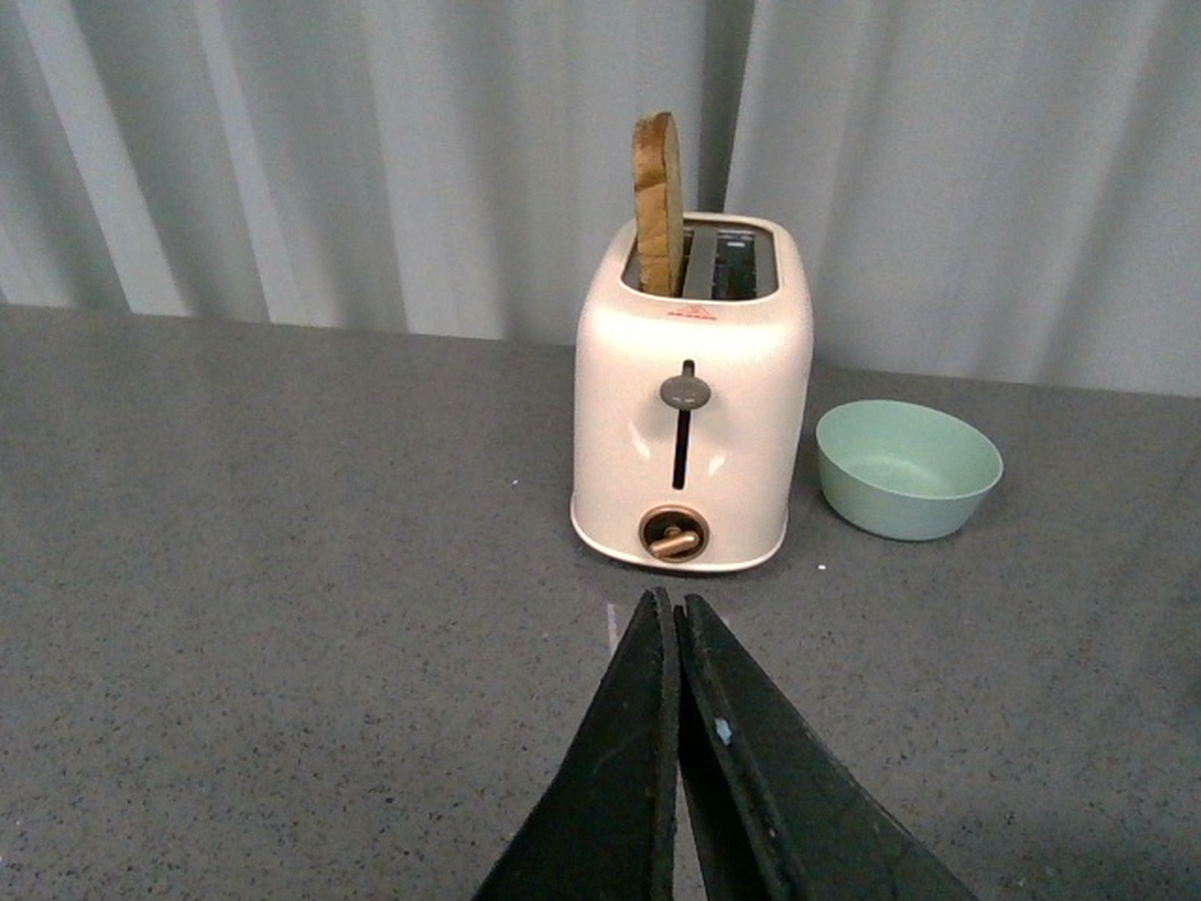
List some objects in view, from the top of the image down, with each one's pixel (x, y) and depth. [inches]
1. bread slice: [655, 152], 15.7 in
2. white toaster: [689, 406], 13.5 in
3. mint green bowl: [894, 470], 21.4 in

